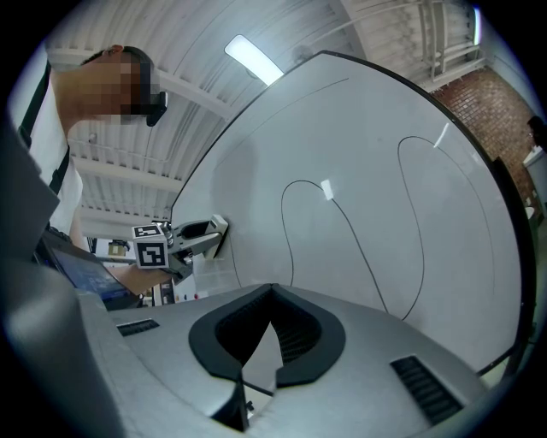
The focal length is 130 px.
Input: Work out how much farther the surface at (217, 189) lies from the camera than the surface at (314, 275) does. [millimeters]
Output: 235
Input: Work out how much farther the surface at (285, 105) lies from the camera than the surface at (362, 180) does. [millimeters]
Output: 132
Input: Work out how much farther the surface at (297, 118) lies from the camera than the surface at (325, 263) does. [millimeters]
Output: 79
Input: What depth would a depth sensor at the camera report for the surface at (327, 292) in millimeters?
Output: 180
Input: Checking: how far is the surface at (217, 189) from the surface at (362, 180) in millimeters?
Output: 428
